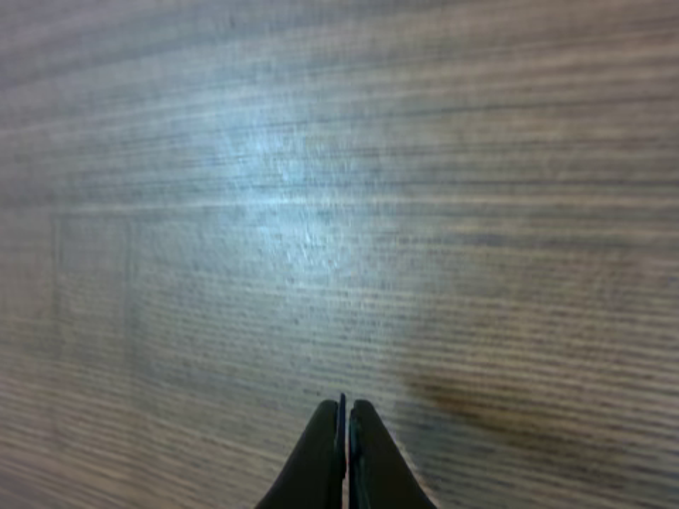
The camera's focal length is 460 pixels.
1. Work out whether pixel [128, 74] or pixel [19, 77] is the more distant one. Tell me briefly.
Of pixel [128, 74] and pixel [19, 77], the more remote from the camera is pixel [19, 77].
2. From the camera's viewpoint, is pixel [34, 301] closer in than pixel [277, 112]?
no
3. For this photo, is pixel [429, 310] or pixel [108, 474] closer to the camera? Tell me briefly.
From the camera's viewpoint, the closer of pixel [429, 310] and pixel [108, 474] is pixel [429, 310].
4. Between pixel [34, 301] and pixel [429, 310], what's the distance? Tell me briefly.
Measured point to point, pixel [34, 301] and pixel [429, 310] are 144 mm apart.
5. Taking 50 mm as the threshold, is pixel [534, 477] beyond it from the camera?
yes
